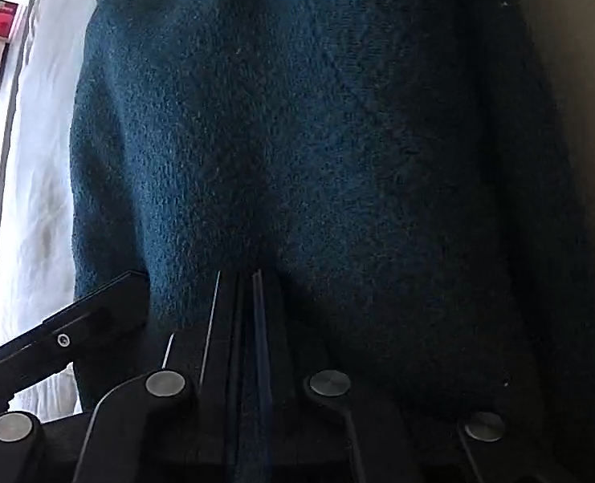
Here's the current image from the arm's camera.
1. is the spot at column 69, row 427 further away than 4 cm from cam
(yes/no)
Yes.
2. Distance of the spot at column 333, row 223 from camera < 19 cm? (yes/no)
Yes.
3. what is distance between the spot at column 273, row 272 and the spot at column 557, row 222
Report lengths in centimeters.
5.8 cm.
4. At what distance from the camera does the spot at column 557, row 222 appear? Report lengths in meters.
0.073 m.
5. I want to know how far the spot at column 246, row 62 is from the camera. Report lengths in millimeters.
110 mm.
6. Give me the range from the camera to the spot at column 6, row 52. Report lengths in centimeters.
206.4 cm.
